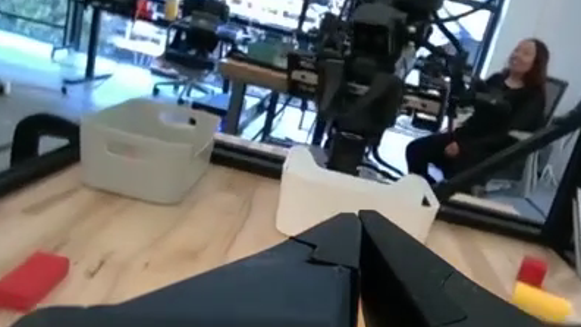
[request] What distance separates the point at 367,81 from the point at 198,37?
A: 3.61 m B: 0.92 m C: 1.82 m D: 7.16 m
[reply] A: 3.61 m
[request] What's the straight distance from the point at 31,208 over to the point at 514,6?
A: 2.36 m B: 1.20 m C: 9.08 m D: 4.63 m
[reply] D: 4.63 m
[request] Which one's nearer, the point at 198,37 or the point at 68,6?
A: the point at 68,6 B: the point at 198,37
[reply] B: the point at 198,37
[request] The point at 63,72 from the point at 28,186, distance?
A: 8.27 m B: 2.39 m C: 4.45 m D: 1.28 m
[reply] C: 4.45 m
[request] Give me the range from the camera to the point at 367,81.
A: 0.86 m B: 0.31 m C: 0.52 m
[reply] C: 0.52 m
[request] So how far away from us is the point at 28,186 in this picture?
A: 0.40 m B: 0.57 m
[reply] B: 0.57 m
